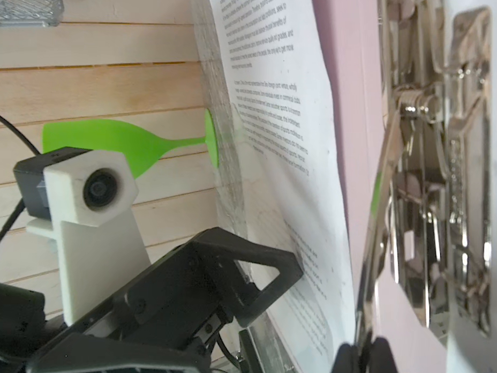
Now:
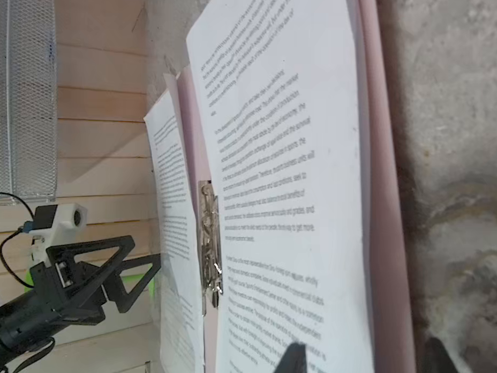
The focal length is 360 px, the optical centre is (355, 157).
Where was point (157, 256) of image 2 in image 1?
[228, 128]
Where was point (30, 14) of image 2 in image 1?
out of view
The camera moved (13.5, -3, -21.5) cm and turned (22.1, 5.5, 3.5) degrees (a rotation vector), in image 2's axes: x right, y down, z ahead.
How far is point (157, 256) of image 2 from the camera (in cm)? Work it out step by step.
In image 1: (228, 128)
Lens distortion: small, but non-square pixels can throw off triangulation
Depth ≈ 50.6 cm
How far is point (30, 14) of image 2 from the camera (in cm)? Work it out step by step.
In image 1: out of view, so can't triangulate
Depth ≈ 54.9 cm
